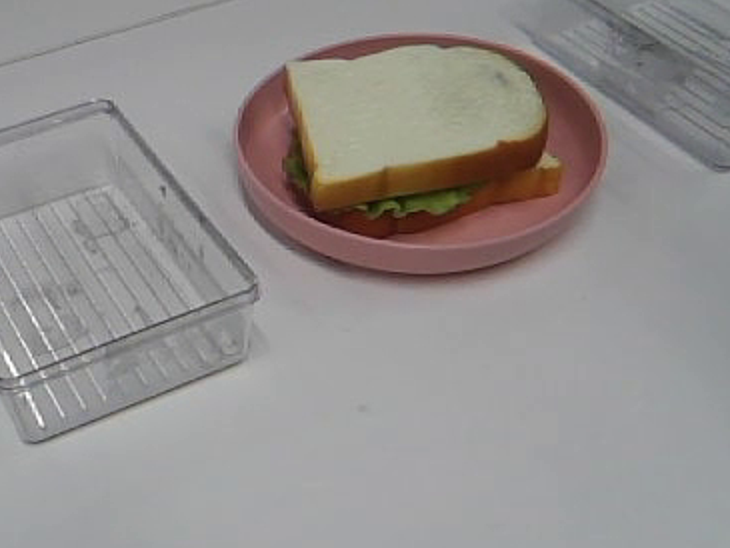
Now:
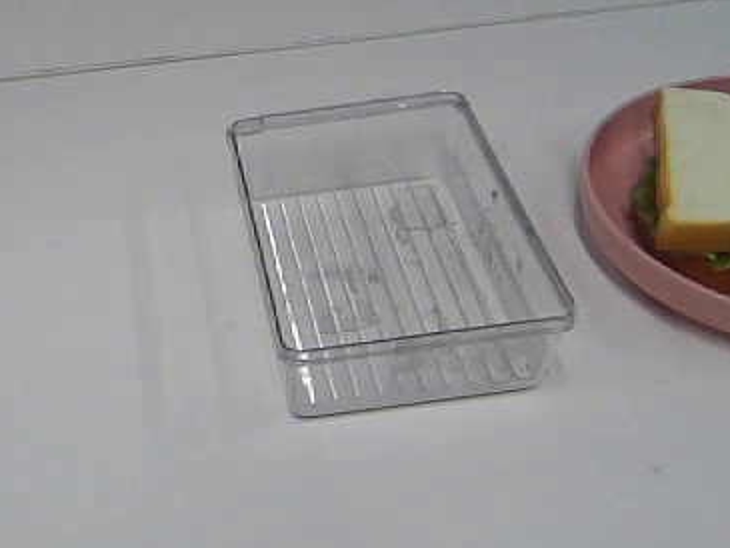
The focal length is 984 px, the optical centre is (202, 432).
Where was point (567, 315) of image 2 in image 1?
[251, 287]
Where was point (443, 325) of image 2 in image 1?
[147, 321]
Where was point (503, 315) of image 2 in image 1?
[199, 299]
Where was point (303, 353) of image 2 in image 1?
[19, 378]
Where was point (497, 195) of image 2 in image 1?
[165, 189]
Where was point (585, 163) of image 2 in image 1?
[237, 145]
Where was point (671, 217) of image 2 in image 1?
[319, 179]
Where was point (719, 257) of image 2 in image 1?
[369, 206]
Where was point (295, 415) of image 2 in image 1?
[26, 441]
